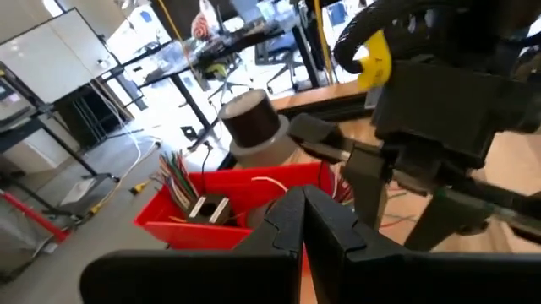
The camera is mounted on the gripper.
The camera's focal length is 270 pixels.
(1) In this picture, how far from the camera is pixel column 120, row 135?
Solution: About 3.98 metres from the camera.
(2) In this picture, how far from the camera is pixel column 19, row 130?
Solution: About 2.37 metres from the camera.
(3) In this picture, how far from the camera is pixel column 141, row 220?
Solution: About 0.41 metres from the camera.
